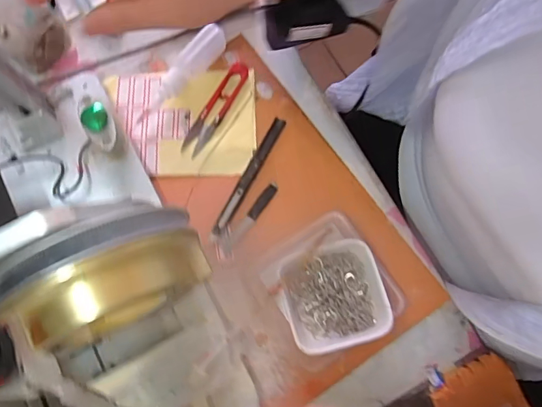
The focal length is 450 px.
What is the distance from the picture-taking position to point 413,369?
385mm

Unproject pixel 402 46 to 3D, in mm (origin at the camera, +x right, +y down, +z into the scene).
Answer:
(113, -136, 397)

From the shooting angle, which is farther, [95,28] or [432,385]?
[432,385]

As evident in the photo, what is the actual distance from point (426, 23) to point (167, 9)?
0.204 meters

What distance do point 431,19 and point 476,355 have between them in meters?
0.279

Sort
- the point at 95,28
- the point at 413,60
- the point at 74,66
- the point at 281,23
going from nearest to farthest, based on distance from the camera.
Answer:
the point at 95,28
the point at 281,23
the point at 413,60
the point at 74,66

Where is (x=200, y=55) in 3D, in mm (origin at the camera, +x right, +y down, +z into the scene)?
(-67, -139, 422)

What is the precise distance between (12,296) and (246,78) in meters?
0.308

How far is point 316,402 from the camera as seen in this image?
0.375m

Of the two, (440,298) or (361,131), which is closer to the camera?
(440,298)

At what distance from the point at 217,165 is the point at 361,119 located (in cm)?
19.6

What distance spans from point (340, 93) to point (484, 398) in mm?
349

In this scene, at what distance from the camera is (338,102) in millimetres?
542

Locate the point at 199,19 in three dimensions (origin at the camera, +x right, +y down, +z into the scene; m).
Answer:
(-0.050, -0.129, 0.315)

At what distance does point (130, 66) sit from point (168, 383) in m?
0.308

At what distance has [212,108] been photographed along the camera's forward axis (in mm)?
434

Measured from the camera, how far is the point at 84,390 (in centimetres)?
22.0

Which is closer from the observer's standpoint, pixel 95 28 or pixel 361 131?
pixel 95 28

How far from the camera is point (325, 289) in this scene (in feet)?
1.241

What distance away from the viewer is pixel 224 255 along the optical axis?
40.0cm

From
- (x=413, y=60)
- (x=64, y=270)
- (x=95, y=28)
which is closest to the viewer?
(x=64, y=270)

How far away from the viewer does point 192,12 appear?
0.307 meters

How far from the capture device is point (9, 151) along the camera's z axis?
0.405 m
